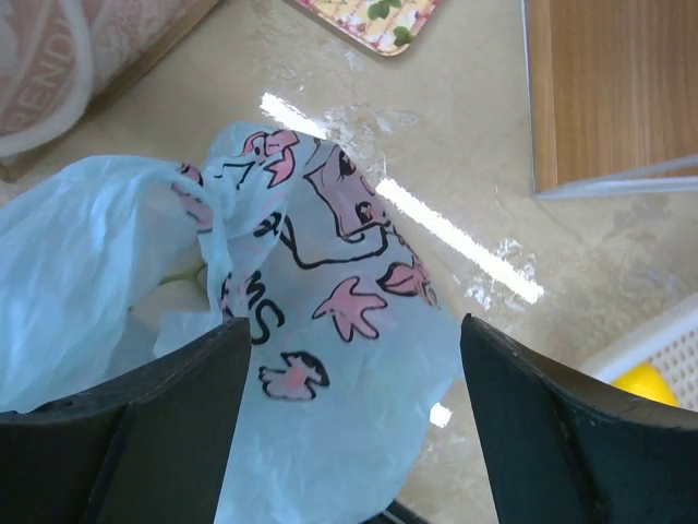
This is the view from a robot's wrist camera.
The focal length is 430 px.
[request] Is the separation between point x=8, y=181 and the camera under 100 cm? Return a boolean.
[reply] true
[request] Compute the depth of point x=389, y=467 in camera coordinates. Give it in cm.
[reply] 30.1 cm
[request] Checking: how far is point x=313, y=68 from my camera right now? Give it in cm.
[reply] 42.7 cm
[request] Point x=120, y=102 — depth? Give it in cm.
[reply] 43.5 cm
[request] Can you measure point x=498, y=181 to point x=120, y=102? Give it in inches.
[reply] 15.5 in
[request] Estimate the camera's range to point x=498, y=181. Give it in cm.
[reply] 42.8 cm
